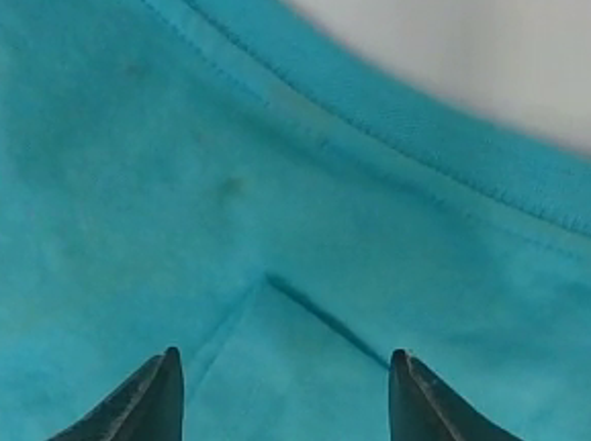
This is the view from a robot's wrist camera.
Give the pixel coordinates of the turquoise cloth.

x=52, y=184

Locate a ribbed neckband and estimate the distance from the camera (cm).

x=459, y=164, 17.9 cm

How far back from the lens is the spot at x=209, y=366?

18.9 cm.

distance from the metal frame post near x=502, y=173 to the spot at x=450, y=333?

I don't see the metal frame post anywhere in the frame.

